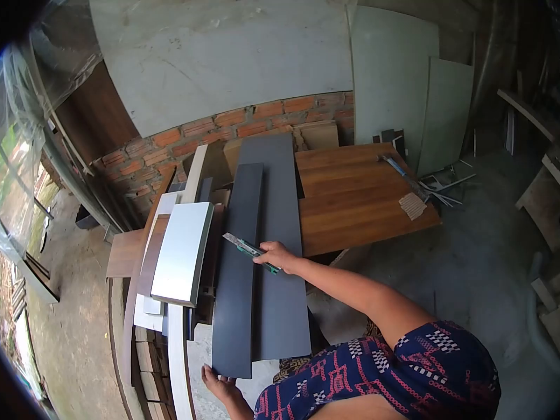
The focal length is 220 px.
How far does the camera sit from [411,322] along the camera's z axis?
0.755 feet

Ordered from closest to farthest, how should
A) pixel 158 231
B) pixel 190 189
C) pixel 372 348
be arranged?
pixel 372 348 → pixel 158 231 → pixel 190 189

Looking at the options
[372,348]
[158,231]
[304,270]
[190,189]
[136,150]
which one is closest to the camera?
[372,348]

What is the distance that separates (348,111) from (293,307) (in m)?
1.153

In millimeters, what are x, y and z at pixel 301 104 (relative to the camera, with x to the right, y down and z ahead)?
(108, -574, 1074)

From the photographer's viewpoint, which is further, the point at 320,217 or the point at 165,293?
the point at 320,217

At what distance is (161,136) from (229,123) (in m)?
0.387

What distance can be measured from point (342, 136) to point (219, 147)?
2.496ft

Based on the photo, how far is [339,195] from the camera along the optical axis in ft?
2.362

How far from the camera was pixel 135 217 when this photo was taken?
124.3 centimetres

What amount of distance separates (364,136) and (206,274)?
3.430 ft

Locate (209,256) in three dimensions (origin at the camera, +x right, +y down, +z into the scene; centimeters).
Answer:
(-19.2, 12.6, 55.8)

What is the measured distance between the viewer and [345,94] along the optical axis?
1.101m

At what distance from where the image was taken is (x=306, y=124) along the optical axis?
1136 mm

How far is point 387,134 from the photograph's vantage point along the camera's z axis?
1.092 meters

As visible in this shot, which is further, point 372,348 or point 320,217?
point 320,217

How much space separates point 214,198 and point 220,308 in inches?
15.08

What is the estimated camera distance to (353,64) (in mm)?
820

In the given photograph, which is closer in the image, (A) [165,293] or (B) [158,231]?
(A) [165,293]

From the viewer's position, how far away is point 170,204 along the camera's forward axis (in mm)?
665

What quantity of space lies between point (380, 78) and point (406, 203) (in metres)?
0.713

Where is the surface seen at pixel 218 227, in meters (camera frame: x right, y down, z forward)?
(-0.180, 0.052, 0.616)

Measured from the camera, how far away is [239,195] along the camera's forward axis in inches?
28.50
